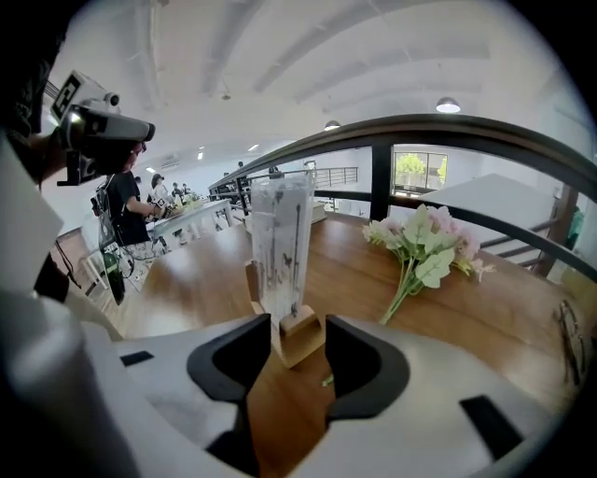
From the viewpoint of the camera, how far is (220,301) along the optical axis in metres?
0.183

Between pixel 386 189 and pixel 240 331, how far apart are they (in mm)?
480

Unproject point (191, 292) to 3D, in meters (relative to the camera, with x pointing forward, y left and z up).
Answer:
(0.201, 0.182, -0.082)

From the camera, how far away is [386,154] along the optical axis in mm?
326

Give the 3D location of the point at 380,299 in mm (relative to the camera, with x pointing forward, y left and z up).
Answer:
(150, -99, -66)

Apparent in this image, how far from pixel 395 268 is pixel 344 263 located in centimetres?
8.0

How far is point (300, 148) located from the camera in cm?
54.0

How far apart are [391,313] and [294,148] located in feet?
2.240

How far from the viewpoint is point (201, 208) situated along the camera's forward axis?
1145 mm

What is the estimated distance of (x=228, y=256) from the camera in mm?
302

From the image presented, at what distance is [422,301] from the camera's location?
0.128 m

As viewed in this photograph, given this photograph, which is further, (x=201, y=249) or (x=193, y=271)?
(x=201, y=249)

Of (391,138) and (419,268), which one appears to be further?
(391,138)

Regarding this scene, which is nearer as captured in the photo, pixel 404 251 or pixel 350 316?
pixel 350 316

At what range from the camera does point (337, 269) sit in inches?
8.44

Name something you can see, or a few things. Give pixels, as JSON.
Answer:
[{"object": "card stand", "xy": [279, 245]}]

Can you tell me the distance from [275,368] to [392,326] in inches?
4.68

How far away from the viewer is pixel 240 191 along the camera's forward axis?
1390 mm
